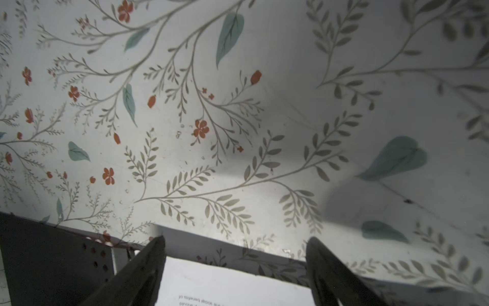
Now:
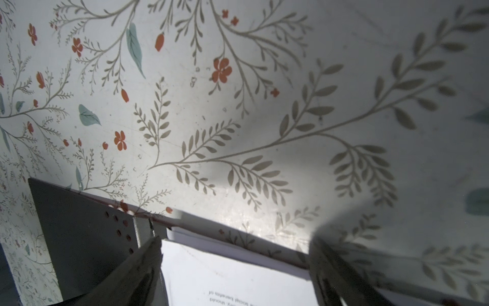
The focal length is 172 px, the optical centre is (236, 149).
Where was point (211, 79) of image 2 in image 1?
[193, 134]
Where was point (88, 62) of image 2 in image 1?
[83, 107]
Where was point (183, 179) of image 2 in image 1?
[167, 212]
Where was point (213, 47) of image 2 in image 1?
[194, 111]
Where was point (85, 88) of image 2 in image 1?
[77, 128]
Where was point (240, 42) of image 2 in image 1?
[215, 111]
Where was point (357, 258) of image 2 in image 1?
[301, 274]
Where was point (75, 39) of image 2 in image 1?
[72, 87]
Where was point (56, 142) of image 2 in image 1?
[38, 173]
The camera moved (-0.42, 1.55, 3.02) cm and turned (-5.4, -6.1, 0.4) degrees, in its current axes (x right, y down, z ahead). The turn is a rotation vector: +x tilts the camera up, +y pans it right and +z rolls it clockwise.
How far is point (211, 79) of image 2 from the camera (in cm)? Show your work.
In image 1: (193, 134)
Lens distortion: small
Corrected for the turn = (193, 134) rotated by (5.4, 6.1, -0.4) degrees = (211, 118)
Shift in y = 118 - 79 = 39 px
Pixels from centre = 118 - 149 = -31 px
Depth = (focal length × move down - pixels from centre × move ahead) / shift = (172 × 1.55 - (-31) × 3.02) / 39 = (266.6 - (-93.62)) / 39 = 360.22 / 39 = 9.2 cm
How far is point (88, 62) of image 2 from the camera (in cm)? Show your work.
In image 1: (83, 107)
Lens distortion: small, but non-square pixels can throw off triangulation
Depth by eye ≈ 14.1 cm
